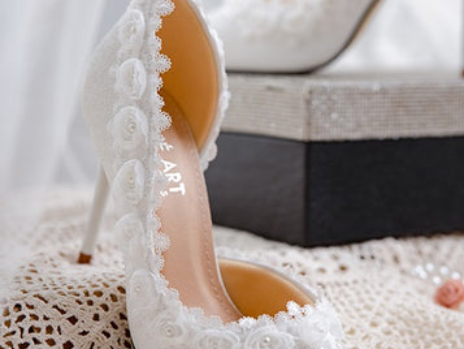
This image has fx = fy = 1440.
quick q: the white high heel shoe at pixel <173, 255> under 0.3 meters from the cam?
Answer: no
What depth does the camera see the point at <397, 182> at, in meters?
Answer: Maybe 0.798 meters.
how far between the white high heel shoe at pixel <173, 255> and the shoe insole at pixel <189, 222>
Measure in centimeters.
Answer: I get 2.1 centimeters.
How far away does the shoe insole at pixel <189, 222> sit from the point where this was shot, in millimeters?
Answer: It's about 638 millimeters away.
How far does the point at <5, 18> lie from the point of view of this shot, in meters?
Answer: It's about 0.640 meters away.
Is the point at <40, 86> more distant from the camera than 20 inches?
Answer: yes
